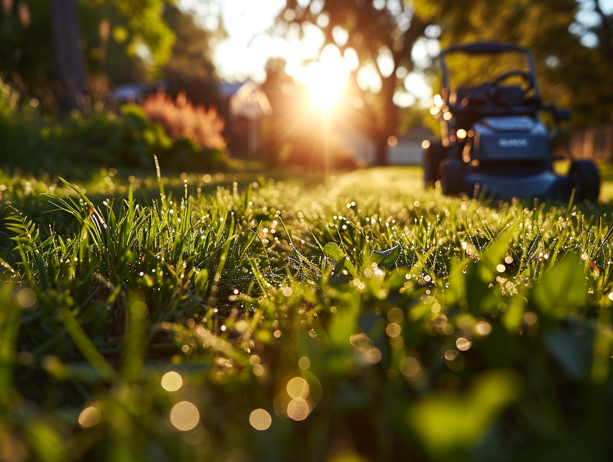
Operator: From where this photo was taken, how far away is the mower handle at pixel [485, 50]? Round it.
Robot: Around 118 in
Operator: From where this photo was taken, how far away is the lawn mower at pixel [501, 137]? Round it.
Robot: Around 103 in
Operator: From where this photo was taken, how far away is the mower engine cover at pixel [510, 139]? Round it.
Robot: Around 103 in
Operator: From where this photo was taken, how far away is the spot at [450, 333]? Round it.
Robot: Around 50 in
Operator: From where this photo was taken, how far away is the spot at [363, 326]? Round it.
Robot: Around 49 in
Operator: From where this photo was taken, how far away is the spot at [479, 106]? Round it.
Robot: Around 115 in
